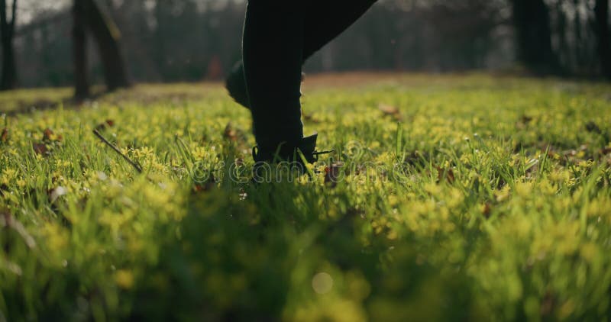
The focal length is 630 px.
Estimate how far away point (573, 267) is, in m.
0.94
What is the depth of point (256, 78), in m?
1.40
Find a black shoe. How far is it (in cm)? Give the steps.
Position in the image: (291, 152)
Edges: (253, 157), (332, 151)
Size in pixels = √((332 - 253)² + (157 - 151)²) = 79 px
Actual size ≈ 18.4 cm
Depth = focal length × actual size / size in pixels = 630 × 18.4 / 79 = 146.7 cm
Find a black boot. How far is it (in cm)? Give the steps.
Position in the image: (285, 160)
Edges: (253, 172), (332, 151)
Size in pixels = √((332 - 253)² + (172 - 151)²) = 82 px
Actual size ≈ 18.6 cm
Depth = focal length × actual size / size in pixels = 630 × 18.6 / 82 = 142.9 cm
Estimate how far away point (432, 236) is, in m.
1.03
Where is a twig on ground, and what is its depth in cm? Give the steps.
Position in the image: (118, 151)
Edges: (93, 130), (141, 171)
Size in pixels = √((141 - 93)² + (171 - 130)²) = 63 px
Actual size ≈ 13.6 cm
Depth = focal length × actual size / size in pixels = 630 × 13.6 / 63 = 136.0 cm
